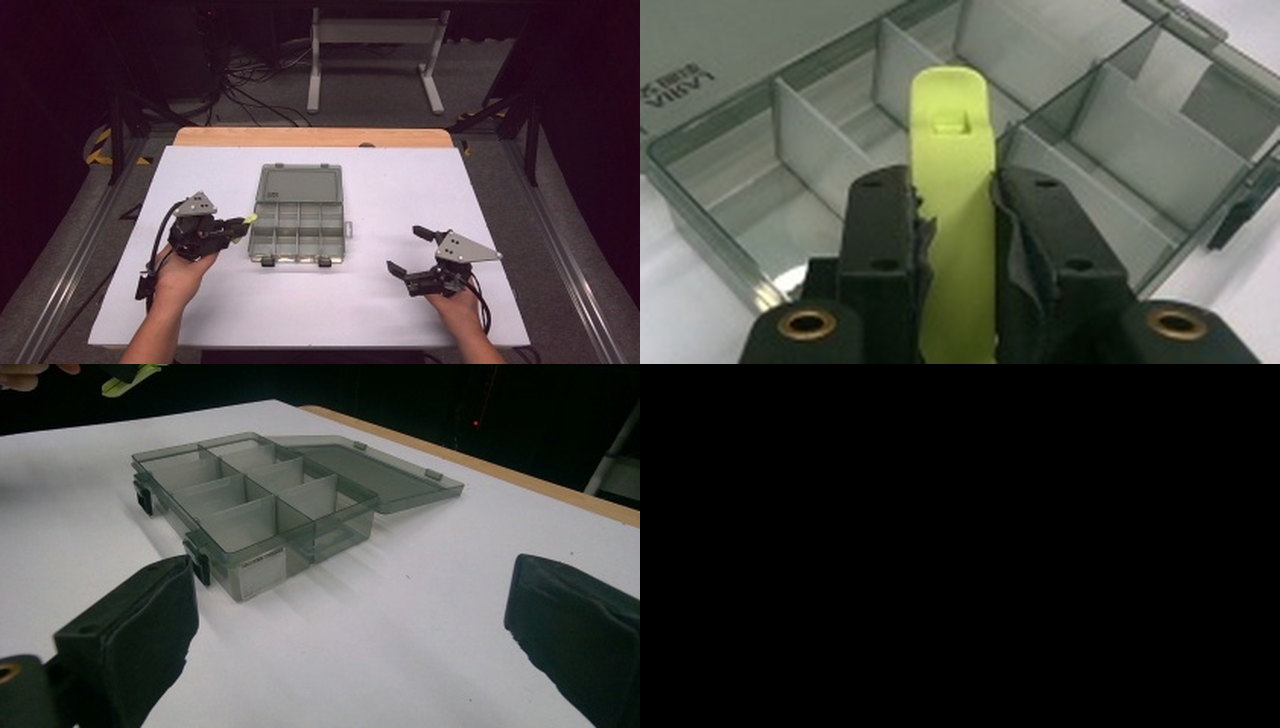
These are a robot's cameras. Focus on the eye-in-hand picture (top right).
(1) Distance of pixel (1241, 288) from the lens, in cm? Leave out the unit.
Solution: 25.0
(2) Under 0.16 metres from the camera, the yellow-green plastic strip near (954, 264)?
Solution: Yes
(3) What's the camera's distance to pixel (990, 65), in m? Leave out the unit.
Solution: 0.288
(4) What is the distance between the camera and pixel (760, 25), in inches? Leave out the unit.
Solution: 11.2
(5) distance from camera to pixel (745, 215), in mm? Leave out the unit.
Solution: 227
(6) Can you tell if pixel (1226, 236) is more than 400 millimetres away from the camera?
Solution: No
